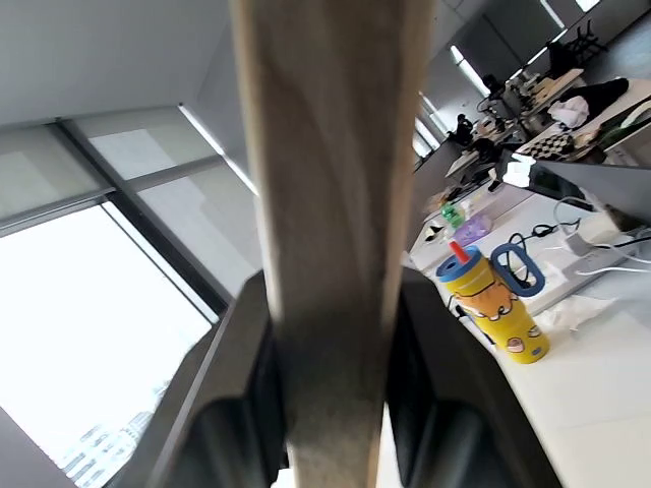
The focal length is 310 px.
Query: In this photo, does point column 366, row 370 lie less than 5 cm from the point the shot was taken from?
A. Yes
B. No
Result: B
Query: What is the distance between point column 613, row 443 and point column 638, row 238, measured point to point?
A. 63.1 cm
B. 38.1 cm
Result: B
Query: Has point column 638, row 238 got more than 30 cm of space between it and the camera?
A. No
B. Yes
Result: B
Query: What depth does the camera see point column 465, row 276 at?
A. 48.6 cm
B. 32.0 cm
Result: A
